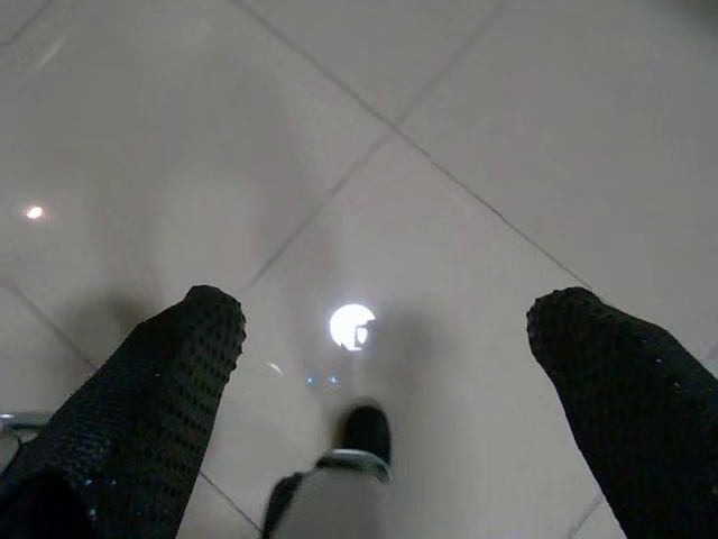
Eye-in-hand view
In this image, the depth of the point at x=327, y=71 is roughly 66.8 cm.
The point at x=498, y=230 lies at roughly 61.6 cm from the camera.
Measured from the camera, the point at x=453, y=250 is 61.5 cm away.
